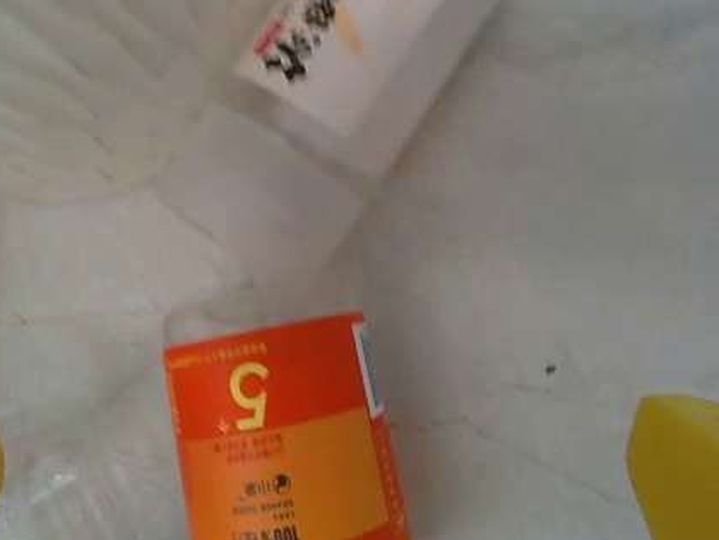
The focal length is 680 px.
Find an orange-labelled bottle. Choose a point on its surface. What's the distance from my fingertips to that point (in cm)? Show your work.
Where the fingertips would meet: at (311, 434), depth ≈ 9.3 cm
Orange-labelled bottle: at (283, 455), depth ≈ 16.1 cm
Forward = object depth − fingertip depth = 16.1 − 9.3 = 6.8 cm
Right of the fingertips ≈ -0.6 cm
Down from the fingertips ≈ 3.1 cm
Distance = √(forward² + right² + down²) = √(6.8² + (-0.6)² + 3.1²) = 7.5 cm
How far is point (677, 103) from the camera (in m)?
0.21
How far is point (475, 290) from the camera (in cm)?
21.4
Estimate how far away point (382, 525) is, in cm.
16.2
